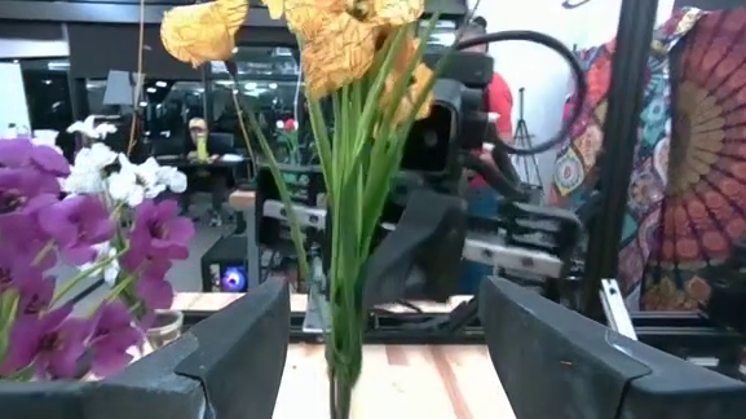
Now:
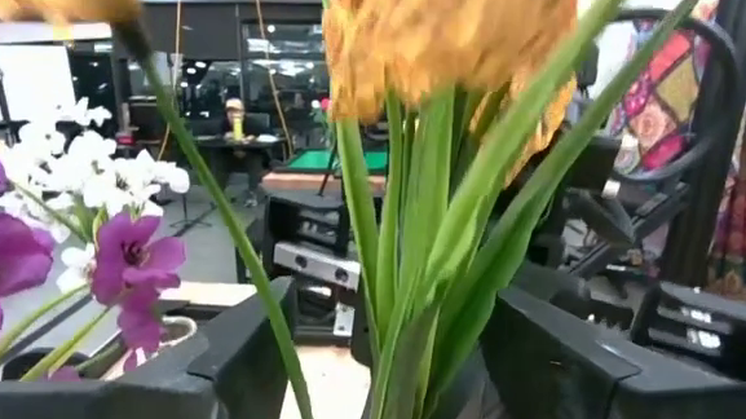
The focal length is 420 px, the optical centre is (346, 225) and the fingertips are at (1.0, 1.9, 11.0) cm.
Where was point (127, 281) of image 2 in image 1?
[150, 252]
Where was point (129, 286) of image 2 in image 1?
[150, 258]
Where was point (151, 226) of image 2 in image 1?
[169, 210]
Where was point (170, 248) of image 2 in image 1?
[181, 227]
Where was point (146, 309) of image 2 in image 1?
[161, 277]
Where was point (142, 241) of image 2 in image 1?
[163, 220]
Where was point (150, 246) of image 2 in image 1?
[168, 224]
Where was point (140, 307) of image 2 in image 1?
[157, 274]
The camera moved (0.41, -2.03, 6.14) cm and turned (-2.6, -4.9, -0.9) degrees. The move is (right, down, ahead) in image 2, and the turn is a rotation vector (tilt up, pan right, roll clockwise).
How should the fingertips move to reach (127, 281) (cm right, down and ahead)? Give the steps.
Same point in image 1: (150, 252)
Lens distortion: small
Corrected for the turn = (150, 252) rotated by (2.6, 4.9, 0.9) degrees = (192, 230)
Shift in x = 192 - 127 = 65 px
Pixels from centre = 192 - 346 = -154 px
Depth = (focal length * move right - pixels from centre * move ahead) / shift = (420 * 0.41 - (-154) * 6.14) / 65 = (172.2 - (-945.56)) / 65 = 1117.76 / 65 = 17.2 cm
Right of the camera = (x - centre x) * depth / focal length = (127 - 346) * 17.2 / 420 = -9.0 cm
Down from the camera = (y - centre y) * depth / focal length = (281 - 225) * 17.2 / 420 = 2.3 cm
From the fingertips = (right, down, depth) - fingertips = (-9.0, 2.3, 17.2) - (1.0, 1.9, 11.0) = (-10.0, 0.4, 6.2) cm
Between the fingers? no
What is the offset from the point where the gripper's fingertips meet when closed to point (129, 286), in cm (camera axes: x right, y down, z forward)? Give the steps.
Same point in image 1: (150, 258)
Lens distortion: small
Corrected for the turn = (150, 258) rotated by (2.6, 4.9, 0.9) degrees = (192, 235)
Shift in x = 192 - 129 = 63 px
Pixels from centre = 192 - 346 = -154 px
Depth = (focal length * move right - pixels from centre * move ahead) / shift = (420 * 0.41 - (-154) * 6.14) / 63 = (172.2 - (-945.56)) / 63 = 1117.76 / 63 = 17.7 cm
Right of the camera = (x - centre x) * depth / focal length = (129 - 346) * 17.7 / 420 = -9.1 cm
Down from the camera = (y - centre y) * depth / focal length = (286 - 225) * 17.7 / 420 = 2.6 cm
From the fingertips = (right, down, depth) - fingertips = (-9.1, 2.6, 17.7) - (1.0, 1.9, 11.0) = (-10.1, 0.7, 6.7) cm
Between the fingers? no
